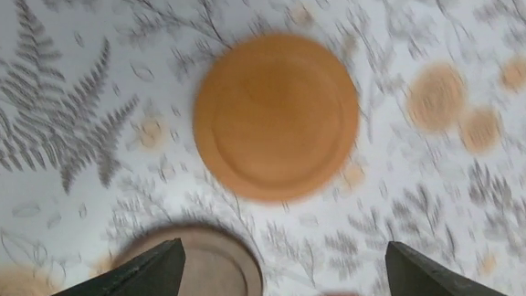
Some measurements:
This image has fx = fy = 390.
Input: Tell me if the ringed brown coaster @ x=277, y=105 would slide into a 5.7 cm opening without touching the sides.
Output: No
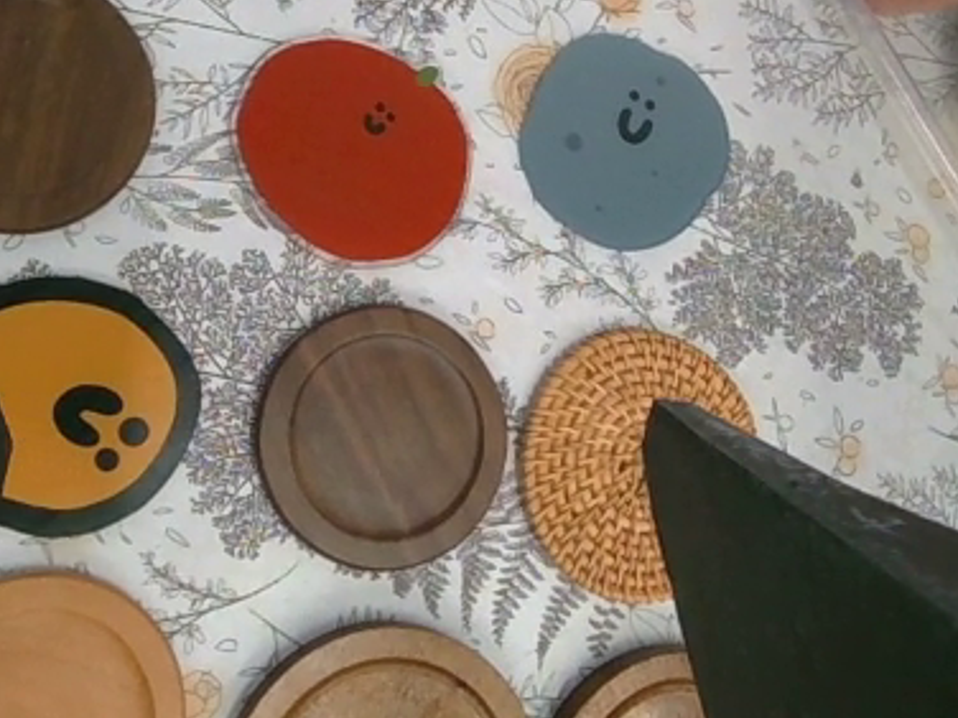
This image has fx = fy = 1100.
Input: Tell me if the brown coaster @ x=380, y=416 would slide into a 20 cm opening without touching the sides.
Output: Yes
